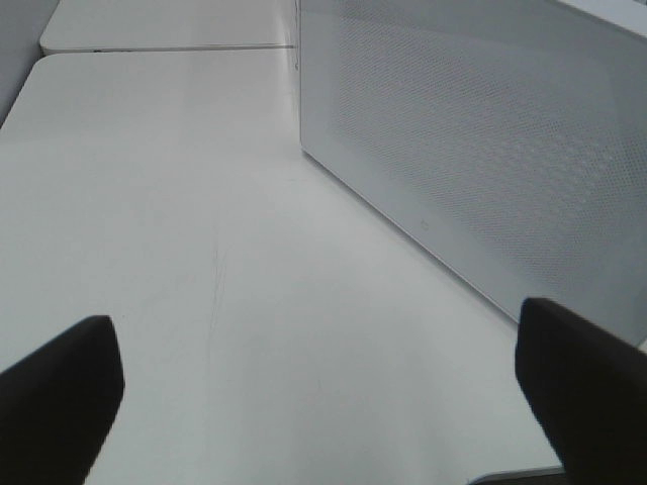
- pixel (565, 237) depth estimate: 339 millimeters
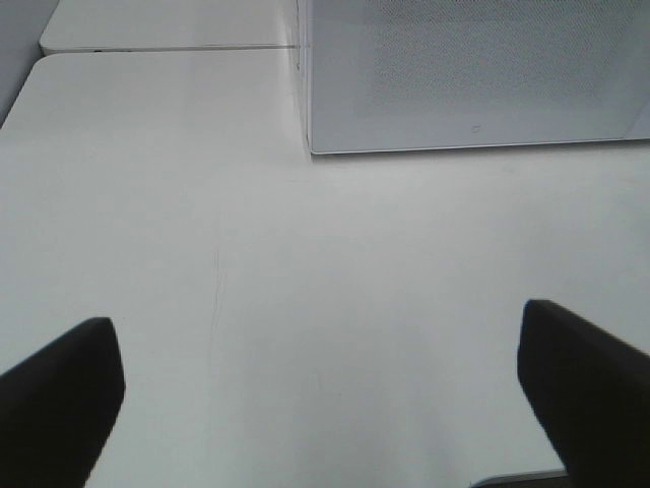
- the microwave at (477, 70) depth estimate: 485 millimeters
